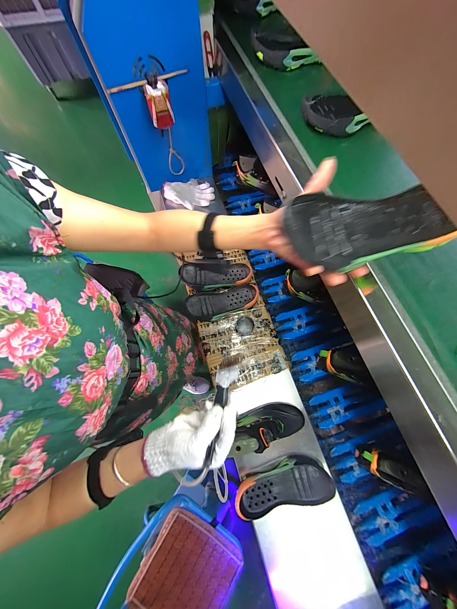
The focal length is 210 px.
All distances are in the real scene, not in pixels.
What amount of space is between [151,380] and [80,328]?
243mm

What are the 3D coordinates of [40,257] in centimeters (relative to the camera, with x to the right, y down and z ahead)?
(-19.2, -4.8, 21.6)

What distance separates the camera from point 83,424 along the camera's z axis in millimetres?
234

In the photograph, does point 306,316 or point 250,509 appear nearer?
point 250,509

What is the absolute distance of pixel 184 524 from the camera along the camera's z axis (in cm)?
72.3

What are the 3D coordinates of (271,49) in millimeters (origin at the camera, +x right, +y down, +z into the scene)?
(104, -622, 517)

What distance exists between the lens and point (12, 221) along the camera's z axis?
0.582ft

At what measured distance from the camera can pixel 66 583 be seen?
1.23 m

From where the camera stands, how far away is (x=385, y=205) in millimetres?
280

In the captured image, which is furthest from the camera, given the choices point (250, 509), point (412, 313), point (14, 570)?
point (14, 570)

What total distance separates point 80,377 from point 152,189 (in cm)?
89.4

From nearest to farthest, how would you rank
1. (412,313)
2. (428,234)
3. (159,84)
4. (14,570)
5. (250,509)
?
(428,234) → (412,313) → (250,509) → (159,84) → (14,570)

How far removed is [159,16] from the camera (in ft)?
2.23

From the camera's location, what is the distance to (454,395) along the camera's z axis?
11.37 inches

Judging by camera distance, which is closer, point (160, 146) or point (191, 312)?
point (191, 312)

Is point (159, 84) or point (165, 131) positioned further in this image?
point (165, 131)

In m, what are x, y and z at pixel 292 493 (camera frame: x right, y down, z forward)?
(0.163, 0.479, 0.538)

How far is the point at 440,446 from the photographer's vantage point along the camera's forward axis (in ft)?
1.63

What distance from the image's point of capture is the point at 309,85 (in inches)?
21.65

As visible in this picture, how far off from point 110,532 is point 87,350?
1895 mm

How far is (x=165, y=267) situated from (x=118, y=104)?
2.982 ft

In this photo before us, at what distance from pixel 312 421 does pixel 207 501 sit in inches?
22.39

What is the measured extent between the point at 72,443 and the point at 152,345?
23.2cm
